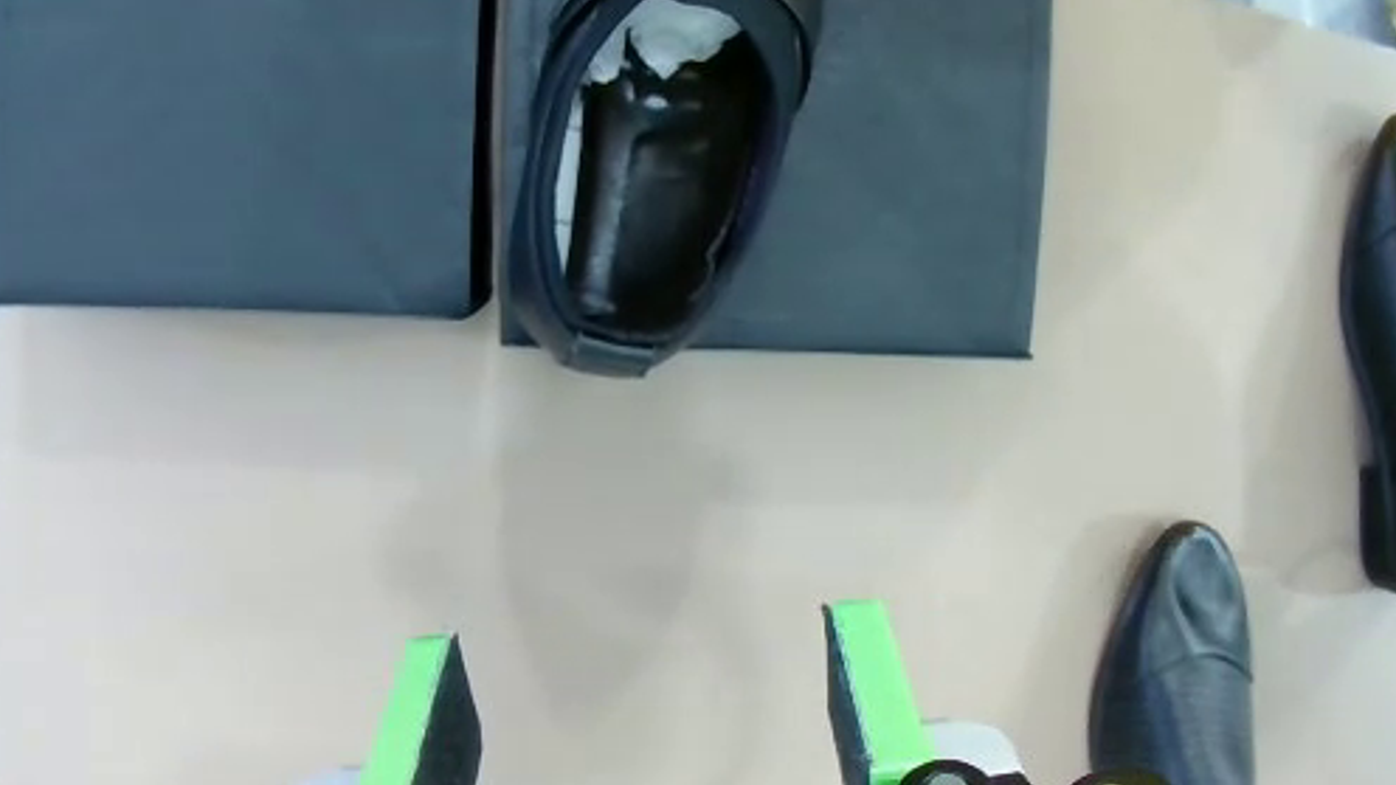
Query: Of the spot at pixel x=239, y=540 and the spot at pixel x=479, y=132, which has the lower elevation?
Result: spot at pixel x=239, y=540
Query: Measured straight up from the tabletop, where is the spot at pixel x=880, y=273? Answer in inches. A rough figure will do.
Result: 3
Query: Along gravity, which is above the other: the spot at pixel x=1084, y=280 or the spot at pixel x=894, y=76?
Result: spot at pixel x=894, y=76
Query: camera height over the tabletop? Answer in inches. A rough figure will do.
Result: 18
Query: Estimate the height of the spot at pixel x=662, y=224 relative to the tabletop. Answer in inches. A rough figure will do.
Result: 4
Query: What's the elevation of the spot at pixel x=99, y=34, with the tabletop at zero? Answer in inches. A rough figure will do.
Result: 3
